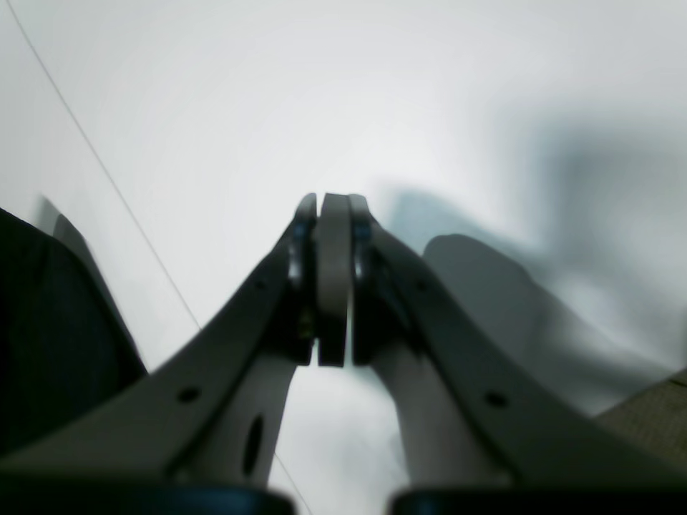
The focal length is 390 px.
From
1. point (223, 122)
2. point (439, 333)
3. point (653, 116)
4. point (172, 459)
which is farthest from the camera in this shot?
point (223, 122)

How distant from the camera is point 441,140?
16.4 centimetres

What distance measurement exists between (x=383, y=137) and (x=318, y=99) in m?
0.040

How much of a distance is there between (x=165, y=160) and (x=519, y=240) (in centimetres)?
19.7

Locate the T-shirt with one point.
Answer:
[18, 343]

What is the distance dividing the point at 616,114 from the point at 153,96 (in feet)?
0.776

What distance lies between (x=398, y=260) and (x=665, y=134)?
0.112 m

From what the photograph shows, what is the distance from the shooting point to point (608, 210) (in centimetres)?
13.9

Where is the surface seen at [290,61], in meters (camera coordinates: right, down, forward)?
(-0.027, -0.098, 0.195)

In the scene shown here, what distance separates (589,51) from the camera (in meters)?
0.139

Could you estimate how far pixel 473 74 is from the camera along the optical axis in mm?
158

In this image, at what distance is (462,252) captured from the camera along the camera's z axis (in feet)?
0.529

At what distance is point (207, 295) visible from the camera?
0.726 ft

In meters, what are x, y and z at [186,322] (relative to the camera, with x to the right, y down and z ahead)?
(-0.092, 0.038, 0.229)

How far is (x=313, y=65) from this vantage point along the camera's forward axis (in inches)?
7.46

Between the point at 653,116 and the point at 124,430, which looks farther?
the point at 653,116

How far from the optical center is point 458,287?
162 millimetres

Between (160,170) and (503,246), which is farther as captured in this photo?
(160,170)
